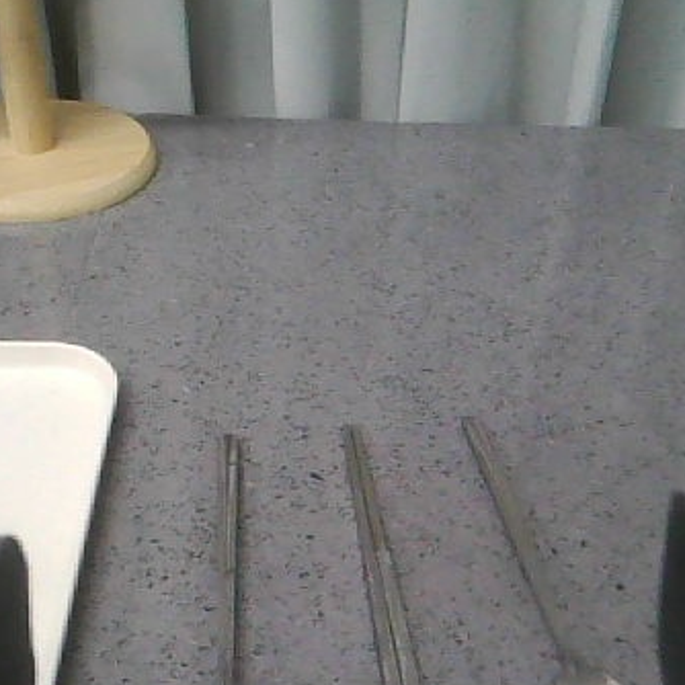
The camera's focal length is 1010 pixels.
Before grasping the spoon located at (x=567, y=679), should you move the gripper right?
yep

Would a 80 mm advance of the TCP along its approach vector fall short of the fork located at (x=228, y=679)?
yep

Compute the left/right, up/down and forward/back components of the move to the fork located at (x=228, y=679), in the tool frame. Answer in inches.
The fingertips will meet the fork located at (x=228, y=679) after a gripper-frame move of 1.5 in to the left, 6.1 in down and 6.8 in forward.

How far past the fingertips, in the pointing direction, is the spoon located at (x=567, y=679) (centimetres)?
18.3 cm from the fingertips.

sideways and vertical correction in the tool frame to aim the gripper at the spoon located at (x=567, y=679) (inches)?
It's 2.9 in to the right and 6.4 in down.

